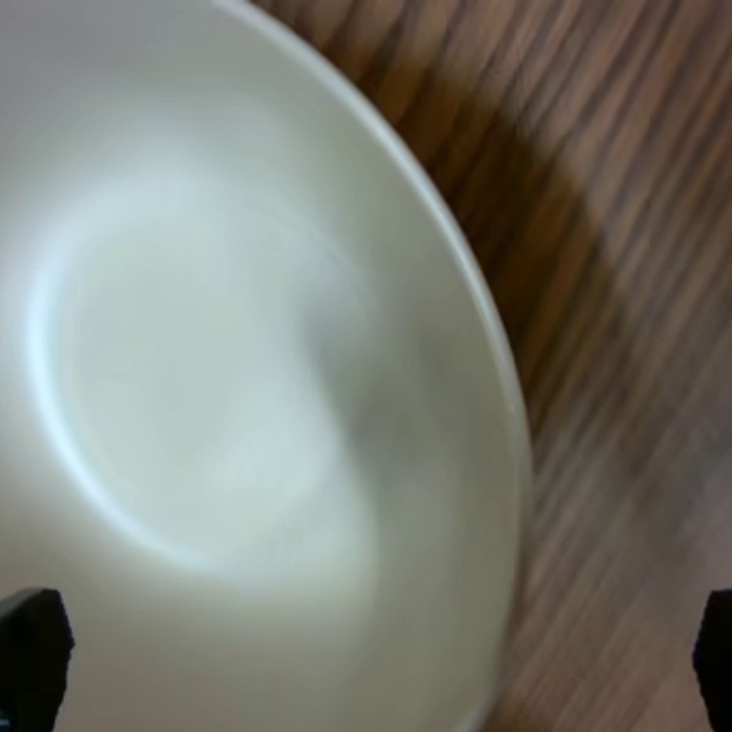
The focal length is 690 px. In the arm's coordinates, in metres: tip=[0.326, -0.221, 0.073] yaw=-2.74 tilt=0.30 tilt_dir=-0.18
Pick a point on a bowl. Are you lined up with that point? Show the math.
Bowl: pixel (108, 369)
Where the gripper would land: (457, 434)
Gap right in the picture ≈ -0.101 m
Gap up in the picture ≈ 0.009 m
Picture right, in the arm's axes = (cos(yaw), sin(yaw)) = (cos(-2.74), sin(-2.74)) = (-0.920, -0.391)
Picture up, in the arm's axes = (-sin(yaw), cos(yaw)) = (0.391, -0.920)
Move = gap right × picture right + gap up × picture up = -0.101 × (-0.920, -0.391) + 0.009 × (0.391, -0.920) = (0.096, 0.031) m
Target = tip + move = (0.326, -0.221) + (0.096, 0.031) = (0.422, -0.190) m
Distance to move = √(0.096² + 0.031²) = 0.101 m
Lined up (within 0.02 m)? 0.101 ≥ 0.02, so no
